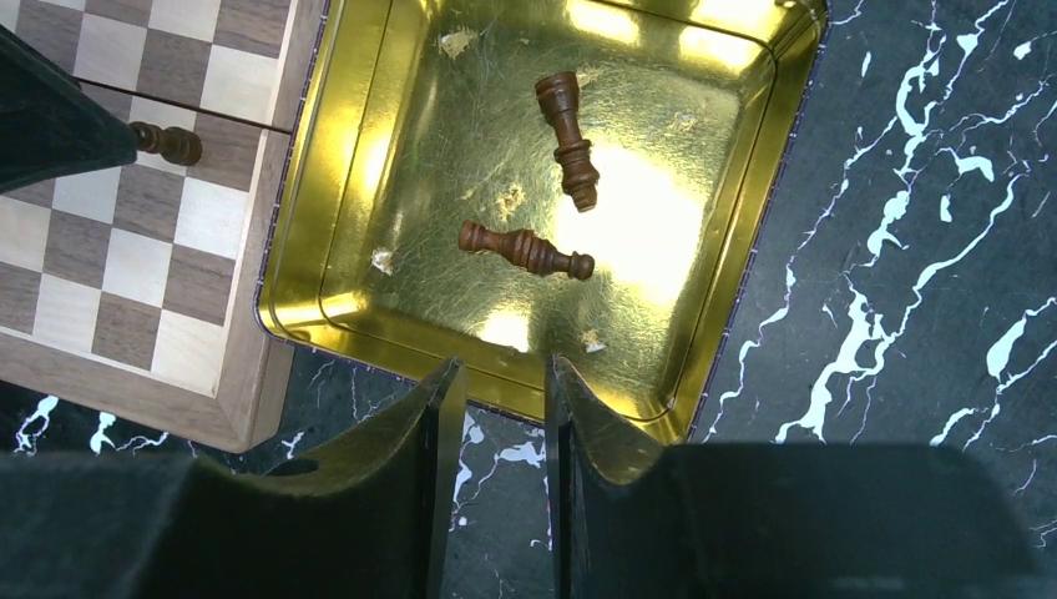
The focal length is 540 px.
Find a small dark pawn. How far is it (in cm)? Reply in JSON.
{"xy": [530, 252], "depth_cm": 22.4}
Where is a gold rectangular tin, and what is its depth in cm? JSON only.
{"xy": [424, 144], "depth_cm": 24.1}
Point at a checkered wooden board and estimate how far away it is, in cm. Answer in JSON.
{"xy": [188, 53], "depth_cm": 22.9}
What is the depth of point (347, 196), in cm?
24.0
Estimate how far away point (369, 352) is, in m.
0.223
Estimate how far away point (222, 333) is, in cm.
23.7
